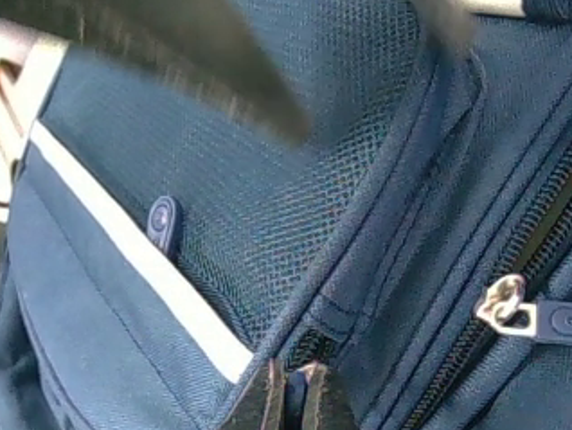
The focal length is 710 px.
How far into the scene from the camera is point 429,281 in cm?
17.0

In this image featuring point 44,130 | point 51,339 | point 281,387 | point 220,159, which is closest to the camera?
point 281,387

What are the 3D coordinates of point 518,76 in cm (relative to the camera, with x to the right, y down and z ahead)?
(5.6, -3.3, 17.2)

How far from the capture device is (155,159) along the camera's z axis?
0.802ft

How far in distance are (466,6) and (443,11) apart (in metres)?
0.04

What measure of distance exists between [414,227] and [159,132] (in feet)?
0.36

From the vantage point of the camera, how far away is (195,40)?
15.3cm

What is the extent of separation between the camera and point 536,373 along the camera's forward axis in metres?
0.16

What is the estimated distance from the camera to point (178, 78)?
5.86 inches

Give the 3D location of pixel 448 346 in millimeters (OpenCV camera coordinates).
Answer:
(39, 32, 167)

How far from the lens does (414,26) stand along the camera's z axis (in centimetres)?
16.8

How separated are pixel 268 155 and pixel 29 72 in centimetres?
54.0

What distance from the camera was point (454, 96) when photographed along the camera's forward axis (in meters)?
0.17

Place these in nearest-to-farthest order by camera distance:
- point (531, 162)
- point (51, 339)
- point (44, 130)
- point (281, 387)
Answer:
1. point (281, 387)
2. point (531, 162)
3. point (51, 339)
4. point (44, 130)

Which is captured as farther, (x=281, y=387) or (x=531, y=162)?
(x=531, y=162)

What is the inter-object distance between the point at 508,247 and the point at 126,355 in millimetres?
124

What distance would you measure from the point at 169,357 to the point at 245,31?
9.1 centimetres

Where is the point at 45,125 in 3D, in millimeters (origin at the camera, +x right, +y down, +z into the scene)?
(-104, -38, 319)

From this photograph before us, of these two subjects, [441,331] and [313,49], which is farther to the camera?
[313,49]

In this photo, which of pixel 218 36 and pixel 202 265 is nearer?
pixel 218 36

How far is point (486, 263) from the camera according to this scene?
164mm

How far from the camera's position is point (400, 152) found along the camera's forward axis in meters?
0.17

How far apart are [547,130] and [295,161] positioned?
0.06 meters
